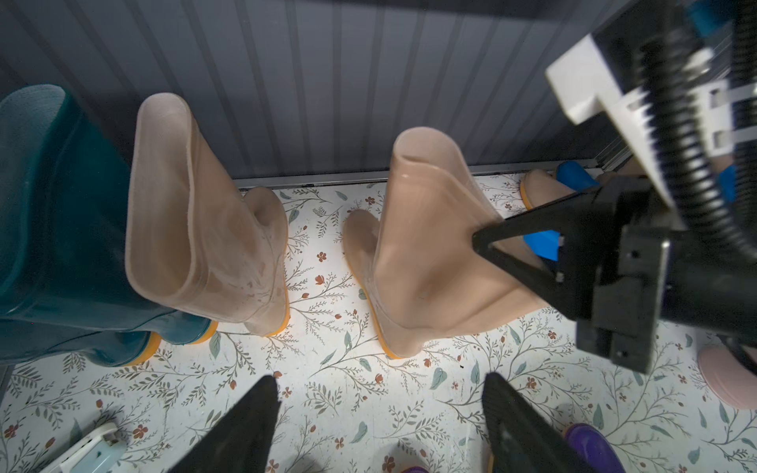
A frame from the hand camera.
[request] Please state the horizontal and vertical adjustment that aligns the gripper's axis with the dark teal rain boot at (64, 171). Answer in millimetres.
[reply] 223 millimetres left, 41 millimetres up.
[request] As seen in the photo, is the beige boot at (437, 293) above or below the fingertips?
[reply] Above.
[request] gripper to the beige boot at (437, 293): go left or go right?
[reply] Right.
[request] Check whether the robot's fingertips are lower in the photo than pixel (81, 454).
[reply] No.
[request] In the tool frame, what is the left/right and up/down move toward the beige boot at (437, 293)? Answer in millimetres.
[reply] 60 millimetres right, 80 millimetres down.
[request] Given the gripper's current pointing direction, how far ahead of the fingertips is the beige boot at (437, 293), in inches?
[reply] 5.9 inches.
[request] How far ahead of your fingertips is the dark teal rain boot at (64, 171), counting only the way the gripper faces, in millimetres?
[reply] 125 millimetres.
